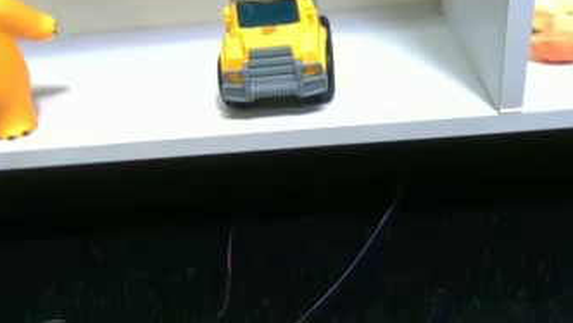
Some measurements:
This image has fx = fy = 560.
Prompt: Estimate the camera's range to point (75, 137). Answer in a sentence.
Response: The range from the camera to point (75, 137) is 32 centimetres.

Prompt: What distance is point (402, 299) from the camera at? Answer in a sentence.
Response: The range from the camera to point (402, 299) is 31 centimetres.

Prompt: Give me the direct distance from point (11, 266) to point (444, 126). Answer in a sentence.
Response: Point (11, 266) and point (444, 126) are 29 centimetres apart.

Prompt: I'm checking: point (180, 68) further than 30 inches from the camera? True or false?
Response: False.

